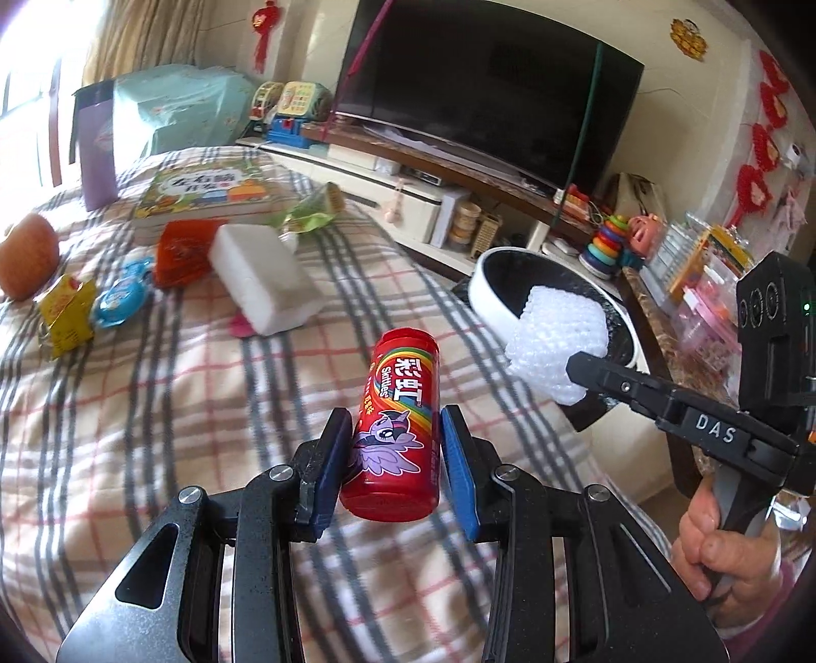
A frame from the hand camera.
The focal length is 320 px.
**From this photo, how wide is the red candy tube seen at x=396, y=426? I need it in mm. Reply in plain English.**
I'd say 31 millimeters.

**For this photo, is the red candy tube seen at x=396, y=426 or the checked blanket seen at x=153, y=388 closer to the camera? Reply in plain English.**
I'd say the red candy tube.

